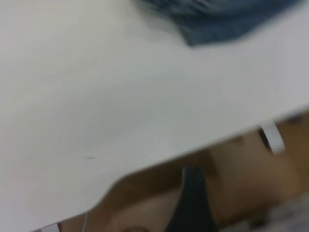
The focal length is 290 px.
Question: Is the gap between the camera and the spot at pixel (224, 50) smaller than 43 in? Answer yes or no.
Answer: yes

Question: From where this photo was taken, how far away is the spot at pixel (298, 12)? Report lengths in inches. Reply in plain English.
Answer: It's roughly 17.9 in from the lens.

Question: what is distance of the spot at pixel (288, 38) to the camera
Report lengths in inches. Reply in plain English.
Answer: 17.5 in.

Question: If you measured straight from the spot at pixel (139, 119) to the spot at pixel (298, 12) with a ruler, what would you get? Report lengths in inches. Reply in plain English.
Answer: I get 11.6 in.

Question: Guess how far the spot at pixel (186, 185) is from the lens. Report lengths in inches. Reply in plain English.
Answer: Somewhere near 4.3 in.

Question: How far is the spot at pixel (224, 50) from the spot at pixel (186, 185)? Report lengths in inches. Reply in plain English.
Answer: About 14.3 in, straight-line.

